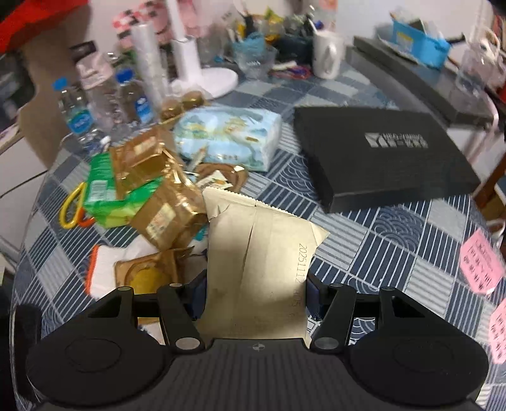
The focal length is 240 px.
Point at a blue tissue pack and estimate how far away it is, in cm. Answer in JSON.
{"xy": [231, 136], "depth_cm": 31.8}
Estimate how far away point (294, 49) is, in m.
0.52
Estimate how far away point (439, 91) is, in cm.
41.3
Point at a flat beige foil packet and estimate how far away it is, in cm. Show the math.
Location: (259, 250)
Edge pixels: (207, 262), (309, 267)
Span in pixels = sqrt((309 - 207)^2 + (267 - 262)^2) = 102 px
Physical span: about 5.4 cm
Distance from the camera = focal length * physical span / span in pixels = 240 * 5.4 / 102 = 12.7 cm
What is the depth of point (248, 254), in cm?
12.3
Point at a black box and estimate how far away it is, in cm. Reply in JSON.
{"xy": [379, 155], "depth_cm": 30.9}
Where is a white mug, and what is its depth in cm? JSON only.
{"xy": [327, 55], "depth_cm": 45.5}
